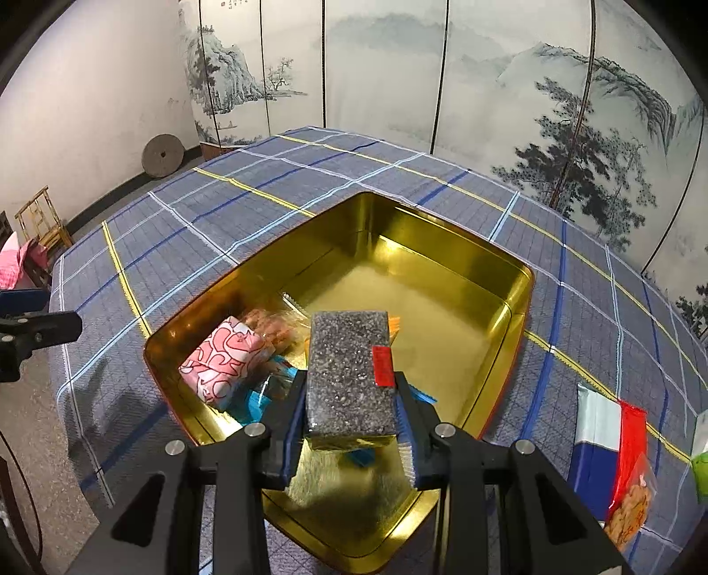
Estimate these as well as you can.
depth from camera for the gold tin @ (442, 239)
Report lengths in centimetres. No need to be exact. Don't use digits.
Twenty-three centimetres
Tell me whether the dark speckled snack bar @ (349, 376) is closer to the camera than the orange packet @ (275, 322). (yes/no)
Yes
Am I right that pixel (148, 236) is closer to the camera than pixel (289, 143), or not? (yes/no)
Yes
